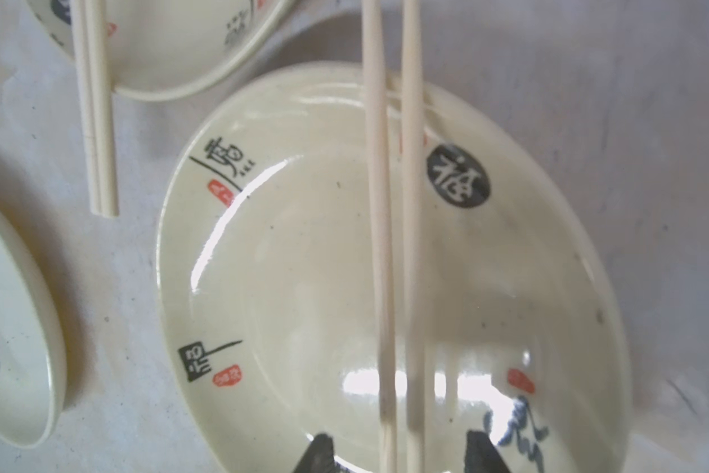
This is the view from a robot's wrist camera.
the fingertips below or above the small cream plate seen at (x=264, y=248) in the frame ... Below
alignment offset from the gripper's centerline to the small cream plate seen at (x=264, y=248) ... Left 1.9 inches and up 1.0 inches
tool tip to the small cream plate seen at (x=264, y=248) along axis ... 1.9 inches
